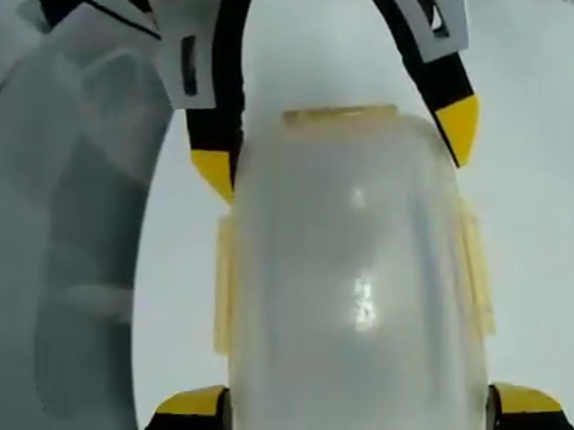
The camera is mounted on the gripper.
1. What's the range from the camera to pixel (179, 371)?
7.5 in
2. What distance is pixel (389, 334) from the camera at?
5.3 in
3. How far does pixel (383, 43) lie from the point of view of this shot?
11.1 in
4. How far is pixel (179, 371) away from pixel (518, 276)?
9.9 in
5. Taking 15 in as the threshold, is pixel (363, 91) beyond it from the camera?
No
6. How distant is pixel (343, 72) from pixel (363, 91)?
1.4 in
7. quick check: pixel (343, 72) or pixel (518, 276) closer to cam?
Pixel (518, 276)
